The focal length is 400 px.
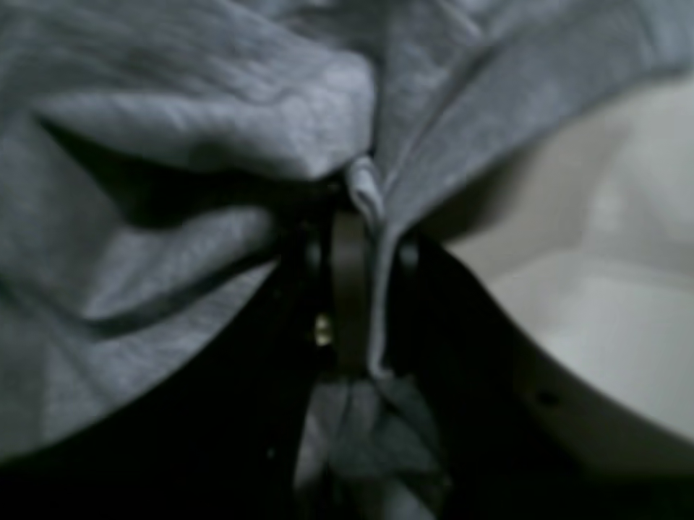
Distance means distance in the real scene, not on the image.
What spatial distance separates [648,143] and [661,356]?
0.190ft

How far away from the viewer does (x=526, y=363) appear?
0.060 metres

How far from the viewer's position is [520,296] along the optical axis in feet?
0.361

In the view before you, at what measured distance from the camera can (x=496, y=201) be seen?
109mm

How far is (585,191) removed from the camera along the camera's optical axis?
0.335ft

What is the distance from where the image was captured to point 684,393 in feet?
0.337

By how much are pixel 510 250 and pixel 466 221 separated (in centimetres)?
1.5

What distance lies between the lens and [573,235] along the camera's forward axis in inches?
4.11

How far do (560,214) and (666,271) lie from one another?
0.102 ft

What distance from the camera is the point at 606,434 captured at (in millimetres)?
47

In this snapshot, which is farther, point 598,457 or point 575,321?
point 575,321

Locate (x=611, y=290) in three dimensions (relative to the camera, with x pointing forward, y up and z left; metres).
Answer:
(0.103, -0.008, -0.072)

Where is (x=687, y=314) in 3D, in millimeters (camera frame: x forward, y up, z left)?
(99, -15, -92)

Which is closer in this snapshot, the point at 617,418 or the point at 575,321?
the point at 617,418

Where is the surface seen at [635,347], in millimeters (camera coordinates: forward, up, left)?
(104, -24, -80)

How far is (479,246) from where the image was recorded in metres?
0.112

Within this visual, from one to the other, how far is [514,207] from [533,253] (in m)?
0.014

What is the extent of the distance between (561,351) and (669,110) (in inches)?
2.71

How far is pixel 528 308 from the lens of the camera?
0.110 meters

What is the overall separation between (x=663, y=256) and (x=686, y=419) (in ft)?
0.156

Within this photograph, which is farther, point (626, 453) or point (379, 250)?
point (379, 250)
